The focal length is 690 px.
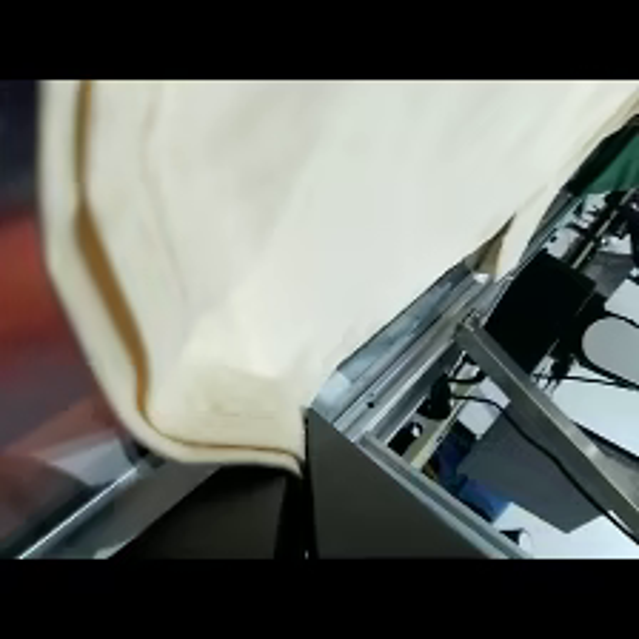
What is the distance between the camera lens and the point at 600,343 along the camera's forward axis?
70.3 cm

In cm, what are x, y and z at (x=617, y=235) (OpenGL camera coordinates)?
(138.6, 41.3, -297.1)

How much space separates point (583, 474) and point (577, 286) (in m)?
0.240

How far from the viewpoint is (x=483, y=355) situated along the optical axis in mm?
576

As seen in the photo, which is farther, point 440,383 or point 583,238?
point 583,238

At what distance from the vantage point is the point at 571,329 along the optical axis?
0.707 metres

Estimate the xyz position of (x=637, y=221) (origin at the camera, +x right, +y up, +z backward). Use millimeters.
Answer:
(1418, 458, -2862)

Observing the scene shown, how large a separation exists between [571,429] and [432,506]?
0.527ft

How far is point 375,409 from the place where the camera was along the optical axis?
0.511 metres

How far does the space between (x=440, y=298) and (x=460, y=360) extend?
0.235m

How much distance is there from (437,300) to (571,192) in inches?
16.32

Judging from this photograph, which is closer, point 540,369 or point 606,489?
point 606,489

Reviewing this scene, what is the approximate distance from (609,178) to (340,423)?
1.950ft

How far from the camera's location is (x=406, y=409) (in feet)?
2.395

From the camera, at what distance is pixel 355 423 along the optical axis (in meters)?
0.493

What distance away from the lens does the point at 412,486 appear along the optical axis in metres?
0.459

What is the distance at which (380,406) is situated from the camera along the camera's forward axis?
51.6cm

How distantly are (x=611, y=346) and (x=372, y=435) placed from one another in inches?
13.53

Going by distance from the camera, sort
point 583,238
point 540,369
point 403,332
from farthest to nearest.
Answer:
point 583,238 > point 540,369 > point 403,332

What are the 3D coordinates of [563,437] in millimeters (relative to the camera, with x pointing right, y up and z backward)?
(208, -84, -537)

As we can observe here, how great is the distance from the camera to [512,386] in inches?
21.77

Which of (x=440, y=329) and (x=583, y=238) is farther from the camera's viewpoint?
(x=583, y=238)

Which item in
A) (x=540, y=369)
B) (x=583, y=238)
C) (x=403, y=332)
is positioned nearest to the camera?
(x=403, y=332)
